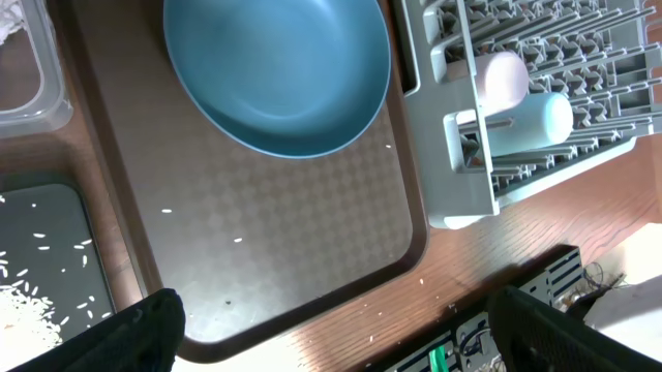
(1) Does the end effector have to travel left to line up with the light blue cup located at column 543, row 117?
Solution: No
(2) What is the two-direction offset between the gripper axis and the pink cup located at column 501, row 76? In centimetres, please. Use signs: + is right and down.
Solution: 16.4, -2.5
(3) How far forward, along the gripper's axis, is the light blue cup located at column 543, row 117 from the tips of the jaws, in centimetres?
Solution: 27.8
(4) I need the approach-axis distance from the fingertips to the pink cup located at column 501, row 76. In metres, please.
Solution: 0.270
